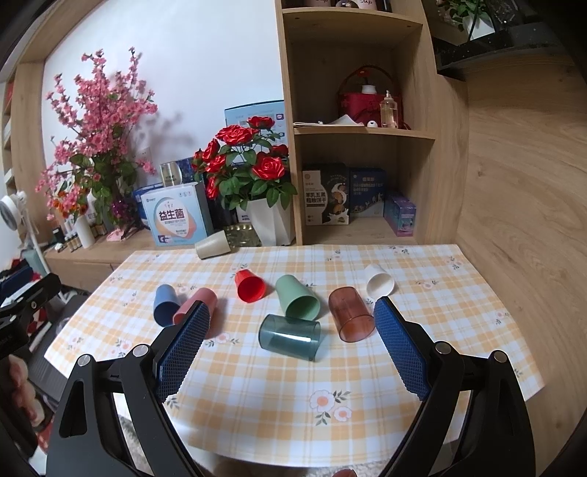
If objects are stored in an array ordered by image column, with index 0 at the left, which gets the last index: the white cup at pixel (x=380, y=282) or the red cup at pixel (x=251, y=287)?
The white cup
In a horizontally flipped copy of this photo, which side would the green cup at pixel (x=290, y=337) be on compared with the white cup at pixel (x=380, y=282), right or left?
Right
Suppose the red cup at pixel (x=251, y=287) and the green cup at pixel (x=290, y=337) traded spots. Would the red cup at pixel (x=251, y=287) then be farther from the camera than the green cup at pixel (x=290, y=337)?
No
